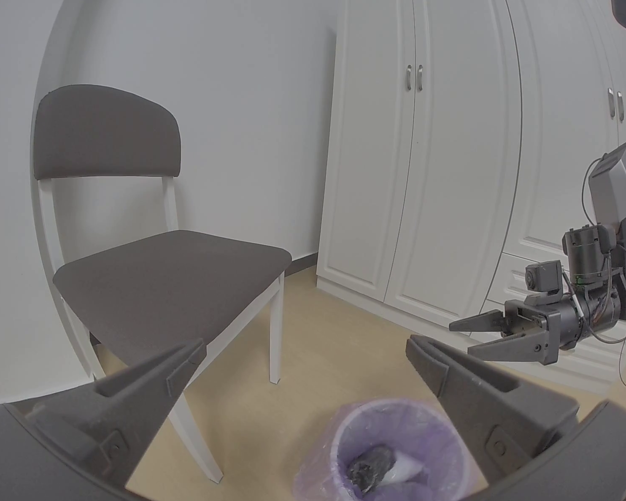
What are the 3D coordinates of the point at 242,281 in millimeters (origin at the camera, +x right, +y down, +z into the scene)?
(-111, 51, 337)

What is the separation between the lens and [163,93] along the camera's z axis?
0.530 m

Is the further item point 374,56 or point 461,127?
point 374,56

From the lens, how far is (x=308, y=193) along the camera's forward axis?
4.144 ft

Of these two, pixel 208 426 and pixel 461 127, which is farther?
pixel 461 127

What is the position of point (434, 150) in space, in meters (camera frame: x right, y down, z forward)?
(0.455, -0.363, 0.700)

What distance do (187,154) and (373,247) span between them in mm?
850

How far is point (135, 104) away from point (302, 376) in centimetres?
90.4

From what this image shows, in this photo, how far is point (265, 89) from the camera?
0.827 m

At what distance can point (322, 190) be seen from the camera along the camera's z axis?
1354 millimetres

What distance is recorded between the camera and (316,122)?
1.136 m

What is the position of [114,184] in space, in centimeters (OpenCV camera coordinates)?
(-63.6, -20.1, 51.7)

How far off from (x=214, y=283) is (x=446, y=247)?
796 mm

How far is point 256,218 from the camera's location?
3.365ft

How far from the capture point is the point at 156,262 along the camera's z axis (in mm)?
349

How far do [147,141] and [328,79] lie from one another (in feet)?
3.764

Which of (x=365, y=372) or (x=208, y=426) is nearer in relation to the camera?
(x=208, y=426)

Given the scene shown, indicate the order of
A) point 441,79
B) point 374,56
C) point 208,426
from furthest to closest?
point 374,56, point 441,79, point 208,426

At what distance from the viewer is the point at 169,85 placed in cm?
53.3

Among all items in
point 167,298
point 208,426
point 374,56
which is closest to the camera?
point 167,298

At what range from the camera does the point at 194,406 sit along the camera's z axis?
1.598 feet

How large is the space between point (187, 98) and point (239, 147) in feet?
0.963

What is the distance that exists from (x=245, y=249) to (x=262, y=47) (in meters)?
0.949
